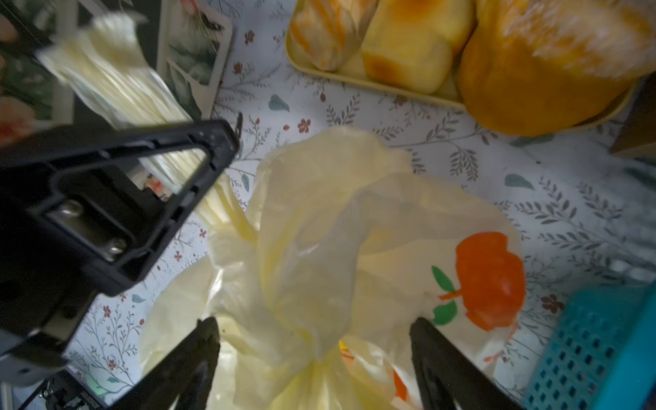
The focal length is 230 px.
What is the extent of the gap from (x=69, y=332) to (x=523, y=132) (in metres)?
0.296

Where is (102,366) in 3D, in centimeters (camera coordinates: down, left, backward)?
(25.3, 34.7, -37.3)

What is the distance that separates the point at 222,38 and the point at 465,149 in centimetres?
31.8

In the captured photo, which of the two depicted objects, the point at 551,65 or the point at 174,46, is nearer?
the point at 551,65

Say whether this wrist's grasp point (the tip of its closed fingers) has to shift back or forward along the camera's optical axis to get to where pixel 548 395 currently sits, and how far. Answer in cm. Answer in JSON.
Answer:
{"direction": "forward", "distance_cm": 6.6}

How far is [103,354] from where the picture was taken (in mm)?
373

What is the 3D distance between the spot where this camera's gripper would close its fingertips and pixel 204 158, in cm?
8.6

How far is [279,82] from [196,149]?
0.701 ft

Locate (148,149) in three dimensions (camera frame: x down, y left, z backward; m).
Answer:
(-0.020, 0.070, -0.096)

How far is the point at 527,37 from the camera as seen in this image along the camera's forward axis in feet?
0.437

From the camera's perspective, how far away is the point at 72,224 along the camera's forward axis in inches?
3.55

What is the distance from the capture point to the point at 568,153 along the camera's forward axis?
192 mm

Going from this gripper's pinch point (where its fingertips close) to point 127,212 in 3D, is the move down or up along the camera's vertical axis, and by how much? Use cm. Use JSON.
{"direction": "up", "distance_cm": 4.5}

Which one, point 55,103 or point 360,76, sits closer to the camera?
point 55,103

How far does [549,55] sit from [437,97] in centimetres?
9.1

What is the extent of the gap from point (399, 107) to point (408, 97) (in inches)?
0.47

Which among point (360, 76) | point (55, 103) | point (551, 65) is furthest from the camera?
point (360, 76)

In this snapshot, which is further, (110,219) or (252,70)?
(252,70)

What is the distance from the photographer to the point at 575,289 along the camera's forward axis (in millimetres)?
187

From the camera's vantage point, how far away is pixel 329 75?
0.251 m

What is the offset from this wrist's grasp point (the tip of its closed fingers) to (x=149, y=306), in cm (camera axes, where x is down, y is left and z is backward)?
(9.8, 24.7, -24.8)

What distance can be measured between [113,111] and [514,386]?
32.7 cm

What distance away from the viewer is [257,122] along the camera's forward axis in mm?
294

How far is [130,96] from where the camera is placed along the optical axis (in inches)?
3.58

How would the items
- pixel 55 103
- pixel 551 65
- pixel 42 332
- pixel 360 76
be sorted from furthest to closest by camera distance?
pixel 360 76
pixel 55 103
pixel 551 65
pixel 42 332

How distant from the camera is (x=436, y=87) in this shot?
203 millimetres

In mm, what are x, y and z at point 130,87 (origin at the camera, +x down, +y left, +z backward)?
(-42, 73, -91)
